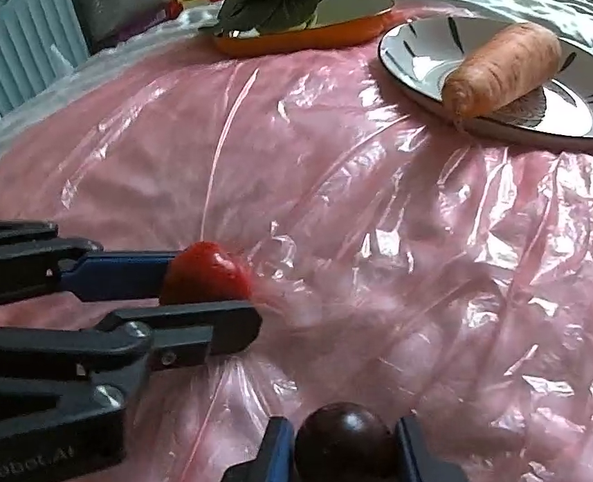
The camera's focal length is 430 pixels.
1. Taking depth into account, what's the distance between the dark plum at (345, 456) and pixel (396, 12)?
approximately 0.372 m
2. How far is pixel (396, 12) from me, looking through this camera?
approximately 0.345 m
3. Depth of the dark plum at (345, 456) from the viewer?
approximately 0.096 m
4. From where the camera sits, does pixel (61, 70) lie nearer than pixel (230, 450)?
no
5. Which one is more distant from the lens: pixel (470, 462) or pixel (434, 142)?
pixel (434, 142)
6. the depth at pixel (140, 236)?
approximately 0.186 m
